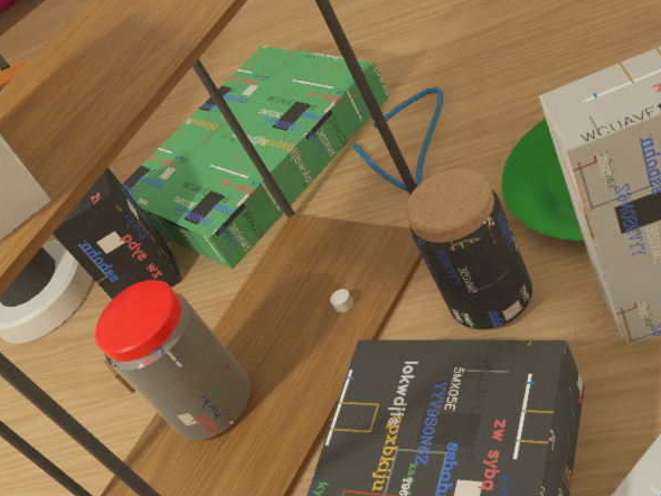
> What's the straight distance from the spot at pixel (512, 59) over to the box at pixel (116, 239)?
18.1 in
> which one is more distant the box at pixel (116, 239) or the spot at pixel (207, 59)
the spot at pixel (207, 59)
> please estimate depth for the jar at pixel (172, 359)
26.0 in
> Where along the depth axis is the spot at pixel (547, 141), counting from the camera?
31.5 in
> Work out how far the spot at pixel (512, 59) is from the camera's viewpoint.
36.5 in
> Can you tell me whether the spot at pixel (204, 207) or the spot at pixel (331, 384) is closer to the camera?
the spot at pixel (331, 384)
